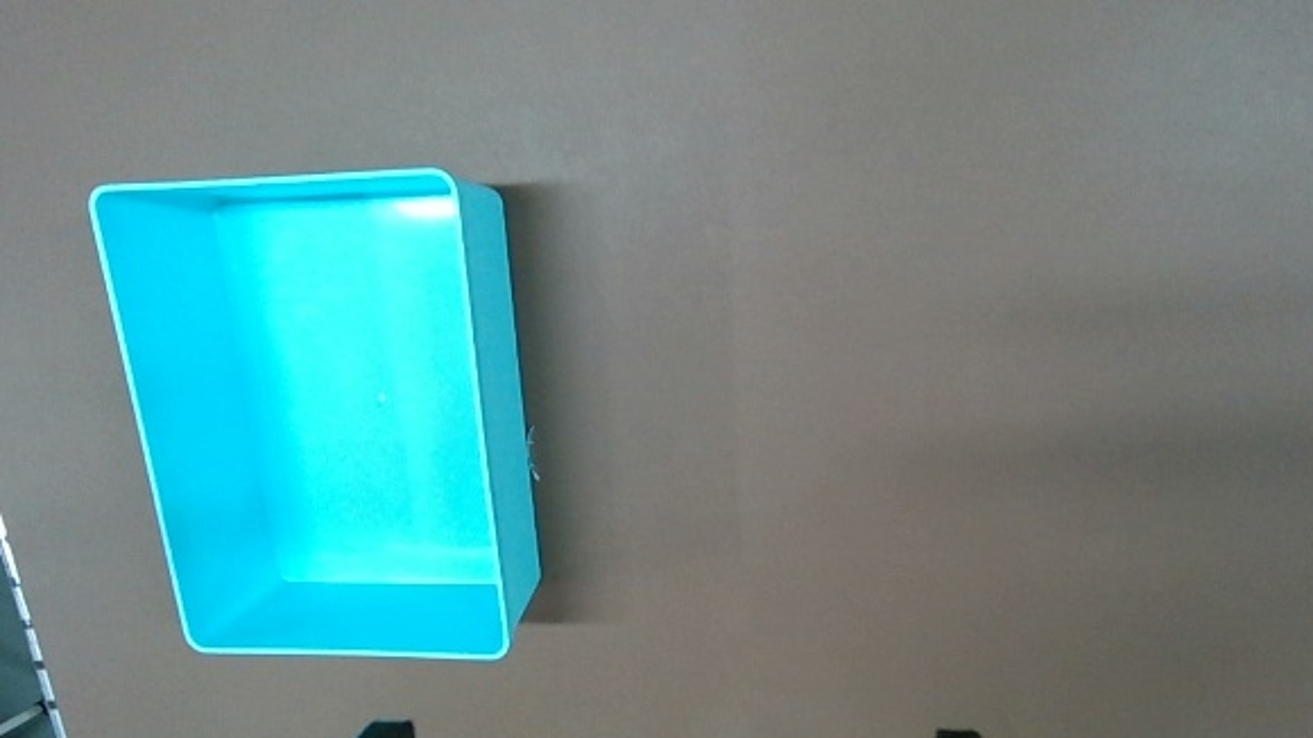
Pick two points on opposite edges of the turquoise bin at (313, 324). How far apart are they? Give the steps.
Actual size ~ 25.4 cm
Opposite edges: (140, 438), (519, 398)
Size in the image = sqrt((519 - 140)**2 + (438 - 398)**2) = 381 px
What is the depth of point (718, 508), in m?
0.66
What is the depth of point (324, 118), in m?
0.61
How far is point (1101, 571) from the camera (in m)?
0.64
